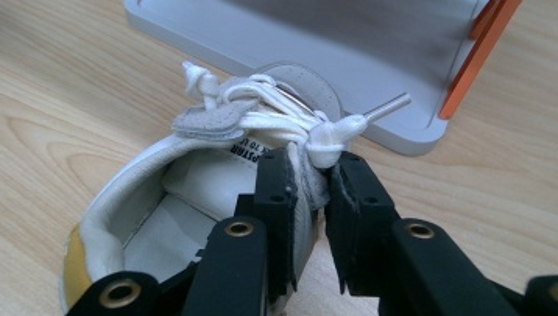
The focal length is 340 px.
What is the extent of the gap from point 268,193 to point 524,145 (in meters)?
0.218

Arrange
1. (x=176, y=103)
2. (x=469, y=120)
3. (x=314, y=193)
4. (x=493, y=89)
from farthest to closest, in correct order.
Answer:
(x=493, y=89), (x=469, y=120), (x=176, y=103), (x=314, y=193)

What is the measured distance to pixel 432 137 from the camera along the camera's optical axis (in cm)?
19.7

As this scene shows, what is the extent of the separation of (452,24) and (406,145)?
0.161 m

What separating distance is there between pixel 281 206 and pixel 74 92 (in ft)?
0.601

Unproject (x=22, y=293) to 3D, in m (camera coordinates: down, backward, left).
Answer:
(0.054, -0.134, 0.103)

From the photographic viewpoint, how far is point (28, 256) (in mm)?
143

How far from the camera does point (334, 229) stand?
0.312ft

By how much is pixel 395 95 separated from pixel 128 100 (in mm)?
166

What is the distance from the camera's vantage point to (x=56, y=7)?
24.9 cm

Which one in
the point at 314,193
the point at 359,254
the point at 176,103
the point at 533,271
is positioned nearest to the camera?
the point at 359,254

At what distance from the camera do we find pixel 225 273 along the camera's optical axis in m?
0.059

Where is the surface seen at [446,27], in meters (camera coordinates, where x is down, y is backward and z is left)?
(-0.110, -0.285, -0.141)

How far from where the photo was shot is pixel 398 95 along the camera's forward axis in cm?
22.0

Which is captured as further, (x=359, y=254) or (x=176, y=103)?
(x=176, y=103)

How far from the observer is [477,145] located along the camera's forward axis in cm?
21.5

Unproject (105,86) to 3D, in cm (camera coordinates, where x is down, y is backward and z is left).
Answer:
(-4.4, -20.7, 10.6)

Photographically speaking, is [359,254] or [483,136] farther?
[483,136]

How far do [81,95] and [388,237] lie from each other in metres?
0.197

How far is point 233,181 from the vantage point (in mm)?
113

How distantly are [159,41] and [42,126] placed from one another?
3.81 inches

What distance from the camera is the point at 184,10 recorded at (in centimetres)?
25.3

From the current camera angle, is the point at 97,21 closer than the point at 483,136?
No
